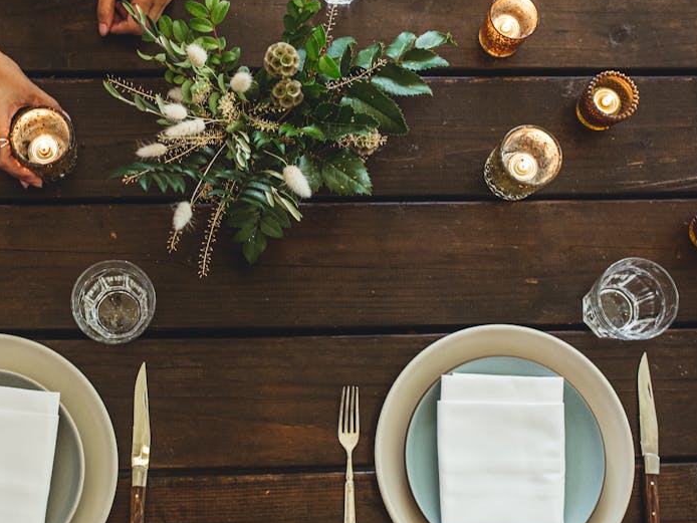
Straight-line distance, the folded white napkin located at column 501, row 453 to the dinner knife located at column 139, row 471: 35.6 cm.
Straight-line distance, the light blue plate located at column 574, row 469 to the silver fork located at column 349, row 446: 22.4 cm.
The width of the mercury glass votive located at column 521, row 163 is 6.5 cm.
